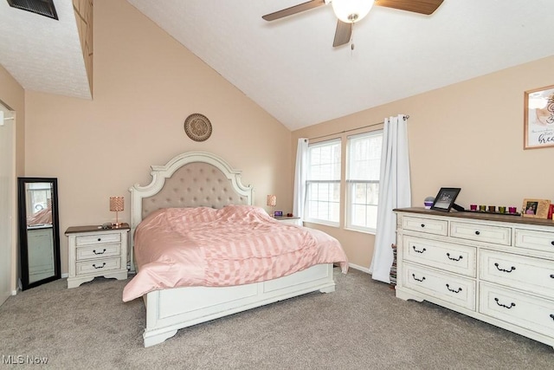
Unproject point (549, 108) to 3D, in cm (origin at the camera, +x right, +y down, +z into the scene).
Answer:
(246, -69, 249)

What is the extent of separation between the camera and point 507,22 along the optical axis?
2.38 meters

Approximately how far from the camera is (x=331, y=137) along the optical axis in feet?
15.6

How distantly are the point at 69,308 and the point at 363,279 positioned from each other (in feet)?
11.3

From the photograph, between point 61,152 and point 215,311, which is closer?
point 215,311

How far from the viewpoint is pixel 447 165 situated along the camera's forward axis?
10.6ft

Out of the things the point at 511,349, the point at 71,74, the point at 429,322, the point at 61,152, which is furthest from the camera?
the point at 61,152

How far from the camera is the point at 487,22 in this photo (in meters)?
2.44

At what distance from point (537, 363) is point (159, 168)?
14.9 feet

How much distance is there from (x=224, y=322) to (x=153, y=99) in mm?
3475

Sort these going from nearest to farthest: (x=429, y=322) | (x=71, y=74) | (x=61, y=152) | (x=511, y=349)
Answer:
(x=511, y=349)
(x=429, y=322)
(x=71, y=74)
(x=61, y=152)

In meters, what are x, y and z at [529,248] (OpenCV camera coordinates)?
(2.03, 0.51, 2.21)

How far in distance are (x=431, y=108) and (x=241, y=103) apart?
3160 mm

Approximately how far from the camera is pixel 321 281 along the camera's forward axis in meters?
3.26

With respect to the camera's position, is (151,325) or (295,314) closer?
(151,325)

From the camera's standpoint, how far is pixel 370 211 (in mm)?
4199

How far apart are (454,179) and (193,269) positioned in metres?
2.96

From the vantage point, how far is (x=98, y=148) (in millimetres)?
3947

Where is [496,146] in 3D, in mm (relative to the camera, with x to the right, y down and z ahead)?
(2248, -390, 2824)

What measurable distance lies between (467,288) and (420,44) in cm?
247

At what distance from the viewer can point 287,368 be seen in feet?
6.37

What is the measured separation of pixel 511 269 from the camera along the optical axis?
231cm

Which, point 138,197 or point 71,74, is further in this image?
point 138,197
